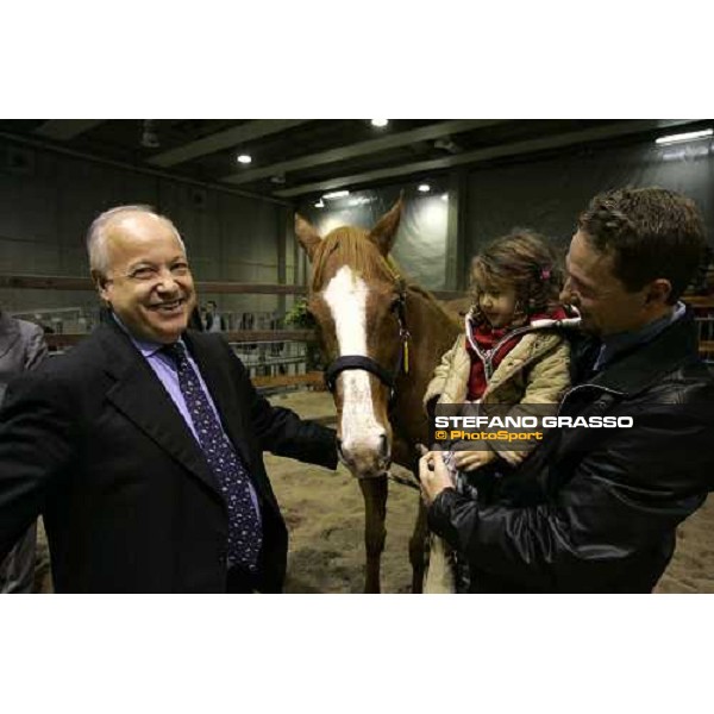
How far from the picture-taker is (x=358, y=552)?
2020 millimetres

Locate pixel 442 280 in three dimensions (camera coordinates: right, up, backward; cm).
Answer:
(44, 40, -225)

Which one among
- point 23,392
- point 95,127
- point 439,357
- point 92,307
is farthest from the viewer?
point 92,307

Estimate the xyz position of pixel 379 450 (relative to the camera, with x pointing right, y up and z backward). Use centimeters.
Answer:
(5, -20, -92)

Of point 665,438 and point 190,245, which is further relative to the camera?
point 190,245

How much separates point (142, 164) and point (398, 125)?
845 mm

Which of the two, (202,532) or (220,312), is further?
(220,312)

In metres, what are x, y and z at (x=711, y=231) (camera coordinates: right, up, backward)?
(0.80, 0.29, -0.99)

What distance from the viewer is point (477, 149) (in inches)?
54.2

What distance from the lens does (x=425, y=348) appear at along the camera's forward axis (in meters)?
1.48

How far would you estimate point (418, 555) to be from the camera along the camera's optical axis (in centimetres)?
169

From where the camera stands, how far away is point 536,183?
4.69 ft

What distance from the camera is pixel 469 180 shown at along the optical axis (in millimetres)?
1596

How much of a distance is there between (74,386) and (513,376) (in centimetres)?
80

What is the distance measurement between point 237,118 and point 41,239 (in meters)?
1.22

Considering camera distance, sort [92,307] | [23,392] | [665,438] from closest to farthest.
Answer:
1. [665,438]
2. [23,392]
3. [92,307]

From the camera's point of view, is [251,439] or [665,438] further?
[251,439]

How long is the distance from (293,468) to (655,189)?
268 cm

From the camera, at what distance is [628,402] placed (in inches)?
25.8

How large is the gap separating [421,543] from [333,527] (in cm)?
65

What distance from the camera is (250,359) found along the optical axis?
3074mm

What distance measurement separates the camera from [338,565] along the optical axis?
192 cm

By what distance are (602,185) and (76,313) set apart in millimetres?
2327
